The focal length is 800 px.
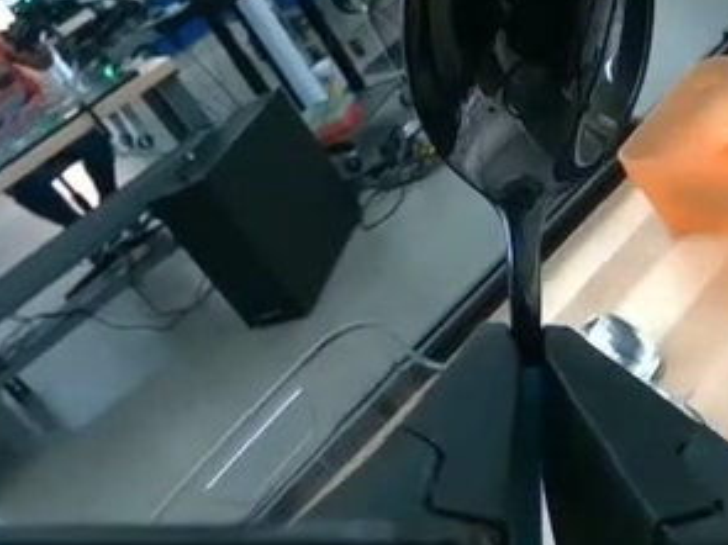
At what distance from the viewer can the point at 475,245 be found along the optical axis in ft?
7.991

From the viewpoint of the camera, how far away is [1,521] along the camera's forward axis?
2691 millimetres

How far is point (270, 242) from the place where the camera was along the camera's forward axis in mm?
2600

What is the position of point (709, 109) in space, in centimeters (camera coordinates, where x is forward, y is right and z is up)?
(56.5, 25.8, 12.1)

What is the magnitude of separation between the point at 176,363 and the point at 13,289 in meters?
0.587

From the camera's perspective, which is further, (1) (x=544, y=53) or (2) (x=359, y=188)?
(2) (x=359, y=188)

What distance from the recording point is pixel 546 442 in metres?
0.092

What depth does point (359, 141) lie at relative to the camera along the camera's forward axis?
3.505 m

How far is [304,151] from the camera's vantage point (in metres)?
2.871

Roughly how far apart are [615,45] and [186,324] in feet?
10.152

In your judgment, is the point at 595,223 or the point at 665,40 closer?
the point at 595,223

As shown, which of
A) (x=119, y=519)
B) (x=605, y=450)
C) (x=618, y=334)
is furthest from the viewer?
(x=119, y=519)

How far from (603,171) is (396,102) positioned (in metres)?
3.089

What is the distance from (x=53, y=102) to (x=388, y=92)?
4.758ft

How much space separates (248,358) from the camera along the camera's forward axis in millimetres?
2653

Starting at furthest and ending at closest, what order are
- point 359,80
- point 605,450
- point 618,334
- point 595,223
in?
point 359,80
point 595,223
point 618,334
point 605,450

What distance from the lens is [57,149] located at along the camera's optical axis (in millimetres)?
2755

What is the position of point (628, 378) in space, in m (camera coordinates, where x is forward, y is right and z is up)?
(0.085, 0.029, -0.011)

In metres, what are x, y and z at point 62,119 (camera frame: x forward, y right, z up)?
(2.771, -0.998, 0.517)

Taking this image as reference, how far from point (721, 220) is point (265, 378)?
2097 millimetres

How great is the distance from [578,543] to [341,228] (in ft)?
9.420

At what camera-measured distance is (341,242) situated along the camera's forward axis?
2.923 m

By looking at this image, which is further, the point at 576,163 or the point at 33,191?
the point at 33,191
